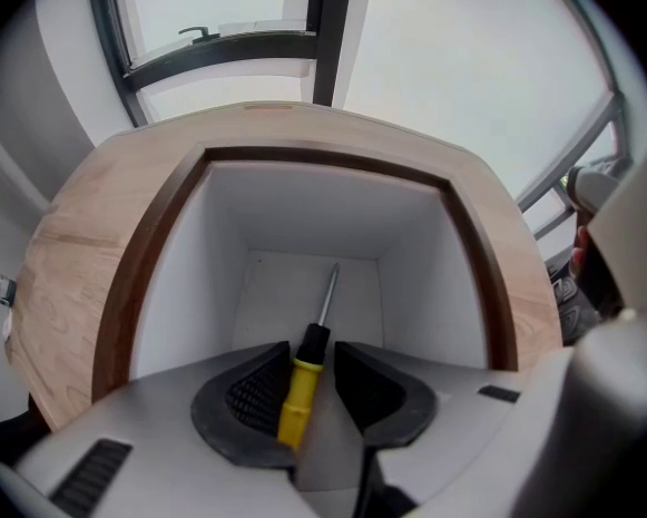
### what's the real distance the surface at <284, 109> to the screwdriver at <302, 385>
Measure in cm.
47.2 cm

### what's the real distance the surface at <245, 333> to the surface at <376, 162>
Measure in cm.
12.5 cm

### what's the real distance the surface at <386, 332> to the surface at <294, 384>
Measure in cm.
7.2 cm

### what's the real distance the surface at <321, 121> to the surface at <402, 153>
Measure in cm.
16.8 cm

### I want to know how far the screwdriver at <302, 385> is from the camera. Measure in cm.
About 9.2 cm from the camera.

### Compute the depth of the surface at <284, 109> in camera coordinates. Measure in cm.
29.9 cm from the camera.

